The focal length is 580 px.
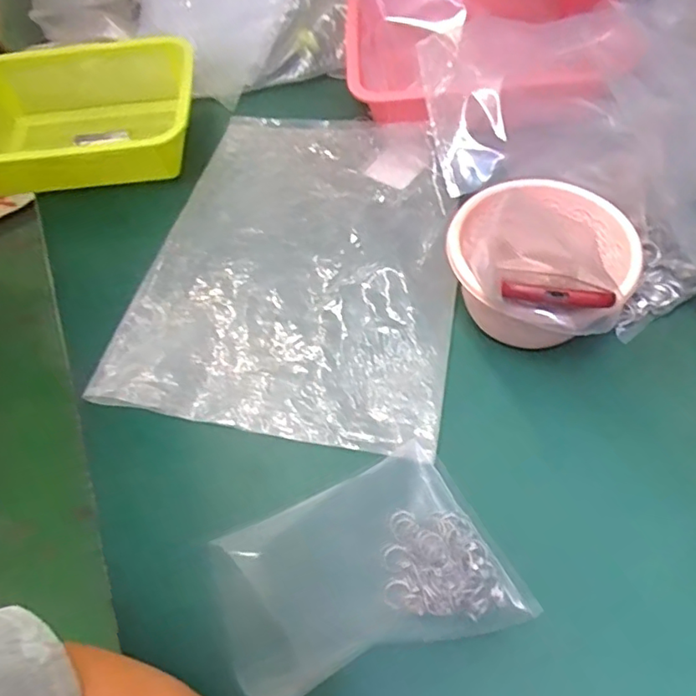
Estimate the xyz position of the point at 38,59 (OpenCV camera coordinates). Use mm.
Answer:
(-395, -368, 744)

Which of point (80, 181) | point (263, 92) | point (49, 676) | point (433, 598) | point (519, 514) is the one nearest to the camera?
point (49, 676)

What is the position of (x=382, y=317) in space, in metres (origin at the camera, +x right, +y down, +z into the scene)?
(0.032, -0.028, 0.532)

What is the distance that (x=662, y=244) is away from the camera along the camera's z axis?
1.730 ft

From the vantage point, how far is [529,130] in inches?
21.63

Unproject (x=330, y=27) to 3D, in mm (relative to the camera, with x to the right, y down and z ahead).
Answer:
(-21, -394, 715)

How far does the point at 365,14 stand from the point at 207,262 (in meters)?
0.35

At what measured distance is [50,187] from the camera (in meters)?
0.66

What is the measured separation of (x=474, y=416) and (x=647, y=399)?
0.16m

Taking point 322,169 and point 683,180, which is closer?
point 683,180

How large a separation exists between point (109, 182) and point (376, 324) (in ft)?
1.23

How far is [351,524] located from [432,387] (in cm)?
15.1

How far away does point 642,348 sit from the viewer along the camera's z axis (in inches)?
20.37

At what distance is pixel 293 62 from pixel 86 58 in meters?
0.27

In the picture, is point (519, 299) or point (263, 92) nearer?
point (519, 299)

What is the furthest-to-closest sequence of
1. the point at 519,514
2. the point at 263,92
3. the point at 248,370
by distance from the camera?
1. the point at 263,92
2. the point at 248,370
3. the point at 519,514

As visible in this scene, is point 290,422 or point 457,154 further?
point 457,154

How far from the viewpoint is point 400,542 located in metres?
0.42

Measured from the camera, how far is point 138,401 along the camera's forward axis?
502 millimetres

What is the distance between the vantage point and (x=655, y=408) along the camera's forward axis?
49.7 centimetres

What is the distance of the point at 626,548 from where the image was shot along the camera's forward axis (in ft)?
1.50

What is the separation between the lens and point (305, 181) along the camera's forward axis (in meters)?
0.65

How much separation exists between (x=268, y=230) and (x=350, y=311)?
0.476ft
